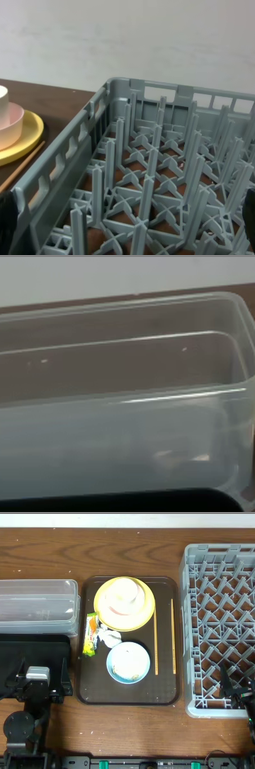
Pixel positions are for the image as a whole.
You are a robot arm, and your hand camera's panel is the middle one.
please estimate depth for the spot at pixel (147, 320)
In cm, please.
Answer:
34 cm
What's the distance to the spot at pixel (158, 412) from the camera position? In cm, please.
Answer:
23 cm
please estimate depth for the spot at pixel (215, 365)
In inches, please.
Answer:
14 in
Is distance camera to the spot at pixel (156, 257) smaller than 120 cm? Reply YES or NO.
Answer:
YES
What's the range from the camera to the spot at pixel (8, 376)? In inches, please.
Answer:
15 in
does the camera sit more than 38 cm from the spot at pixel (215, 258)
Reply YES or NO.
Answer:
YES
